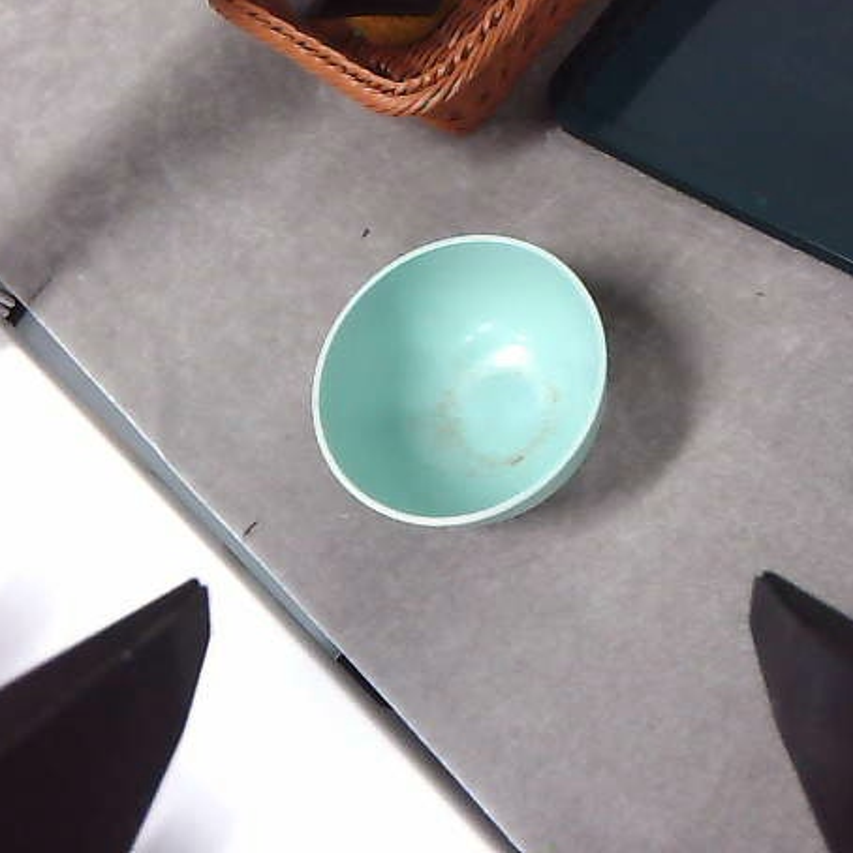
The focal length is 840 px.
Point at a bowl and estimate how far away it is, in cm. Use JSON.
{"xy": [461, 380], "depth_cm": 38.2}
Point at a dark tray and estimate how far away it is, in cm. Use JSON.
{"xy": [842, 121], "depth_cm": 36.5}
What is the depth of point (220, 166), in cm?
48.9
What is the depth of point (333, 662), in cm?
36.1
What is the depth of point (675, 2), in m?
0.417
